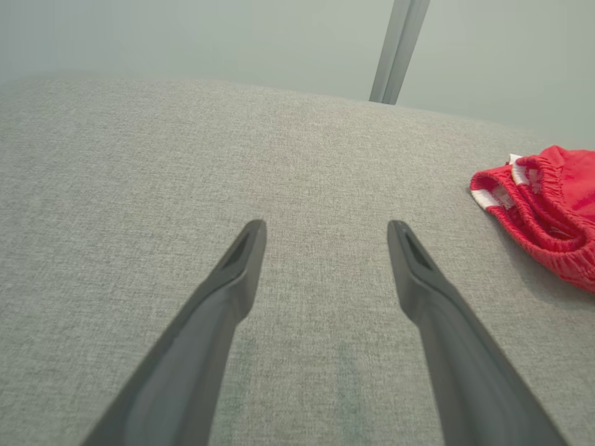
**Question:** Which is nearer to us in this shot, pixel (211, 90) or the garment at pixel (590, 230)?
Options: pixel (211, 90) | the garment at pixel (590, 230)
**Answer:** the garment at pixel (590, 230)

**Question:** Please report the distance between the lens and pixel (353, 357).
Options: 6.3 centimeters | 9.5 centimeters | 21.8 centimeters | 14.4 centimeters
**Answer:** 14.4 centimeters

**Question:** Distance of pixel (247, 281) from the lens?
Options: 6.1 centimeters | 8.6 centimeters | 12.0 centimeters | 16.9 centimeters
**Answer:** 8.6 centimeters

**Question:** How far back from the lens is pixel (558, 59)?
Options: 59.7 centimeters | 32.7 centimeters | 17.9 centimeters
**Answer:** 59.7 centimeters

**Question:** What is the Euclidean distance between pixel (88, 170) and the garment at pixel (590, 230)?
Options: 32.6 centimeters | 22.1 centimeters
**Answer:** 32.6 centimeters

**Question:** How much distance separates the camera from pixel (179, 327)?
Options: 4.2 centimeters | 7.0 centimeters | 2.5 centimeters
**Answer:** 7.0 centimeters

